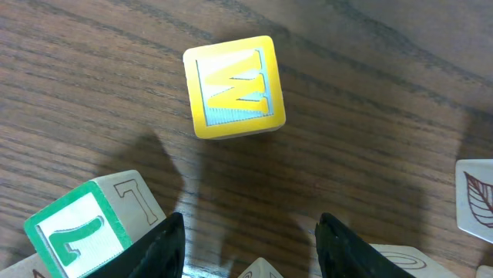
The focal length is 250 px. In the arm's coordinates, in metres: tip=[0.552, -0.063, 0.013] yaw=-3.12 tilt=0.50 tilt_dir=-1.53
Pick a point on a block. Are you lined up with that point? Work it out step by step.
Block: at (233, 83)
Where the gripper would land: (246, 217)
Gap right in the picture ≈ -0.004 m
Gap up in the picture ≈ 0.051 m
Picture right, in the arm's axes = (cos(yaw), sin(yaw)) = (cos(-3.12), sin(-3.12)) = (-1.000, -0.022)
Picture up, in the arm's axes = (-sin(yaw), cos(yaw)) = (0.022, -1.000)
Move = gap right × picture right + gap up × picture up = -0.004 × (-1.000, -0.022) + 0.051 × (0.022, -1.000) = (0.005, -0.051) m
Goal = tip + move = (0.552, -0.063) + (0.005, -0.051) = (0.557, -0.114) m
Length of the move = √(0.005² + (-0.051)²) = 0.051 m
Lined up (within 0.02 m)? 0.051 ≥ 0.02, so no
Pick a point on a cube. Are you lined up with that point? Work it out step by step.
Cube: at (473, 169)
Where the gripper would land: (246, 217)
Gap right in the picture ≈ 0.091 m
Gap up in the picture ≈ 0.023 m
Picture right, in the arm's axes = (cos(yaw), sin(yaw)) = (cos(-3.12), sin(-3.12)) = (-1.000, -0.022)
Picture up, in the arm's axes = (-sin(yaw), cos(yaw)) = (0.022, -1.000)
Move = gap right × picture right + gap up × picture up = 0.091 × (-1.000, -0.022) + 0.023 × (0.022, -1.000) = (-0.090, -0.025) m
Goal = tip + move = (0.552, -0.063) + (-0.090, -0.025) = (0.462, -0.088) m
Length of the move = √((-0.090)² + (-0.025)²) = 0.093 m
Lined up (within 0.02 m)? 0.093 ≥ 0.02, so no
